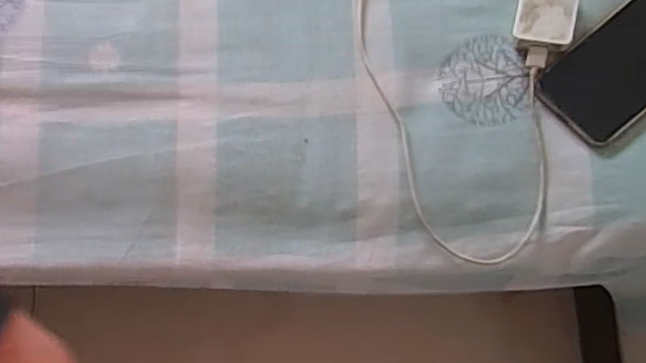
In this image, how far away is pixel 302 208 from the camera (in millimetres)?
510

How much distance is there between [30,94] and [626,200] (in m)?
0.485

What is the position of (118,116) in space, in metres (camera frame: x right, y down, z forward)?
(-0.169, -0.054, 0.501)

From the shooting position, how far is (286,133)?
512mm

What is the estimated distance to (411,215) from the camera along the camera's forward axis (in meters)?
0.513

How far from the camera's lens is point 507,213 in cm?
51.8

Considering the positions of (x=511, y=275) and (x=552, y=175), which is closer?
(x=552, y=175)

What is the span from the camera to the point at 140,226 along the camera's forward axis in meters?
0.498

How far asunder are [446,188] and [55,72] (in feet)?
1.105

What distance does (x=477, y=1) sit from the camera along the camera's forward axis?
544 millimetres

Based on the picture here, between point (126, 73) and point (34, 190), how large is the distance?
12.3 cm

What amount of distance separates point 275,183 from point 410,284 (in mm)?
199

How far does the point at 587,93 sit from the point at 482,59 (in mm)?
86

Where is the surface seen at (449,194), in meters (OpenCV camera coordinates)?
(0.101, 0.010, 0.516)

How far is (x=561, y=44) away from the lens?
0.521 metres

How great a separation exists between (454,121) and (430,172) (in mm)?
47

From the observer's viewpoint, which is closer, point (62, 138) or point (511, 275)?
point (62, 138)

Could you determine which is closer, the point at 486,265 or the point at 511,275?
the point at 486,265

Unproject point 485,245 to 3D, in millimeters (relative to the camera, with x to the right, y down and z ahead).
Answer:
(129, 50, 516)

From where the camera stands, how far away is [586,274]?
1.776ft

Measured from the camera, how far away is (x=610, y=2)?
536 mm
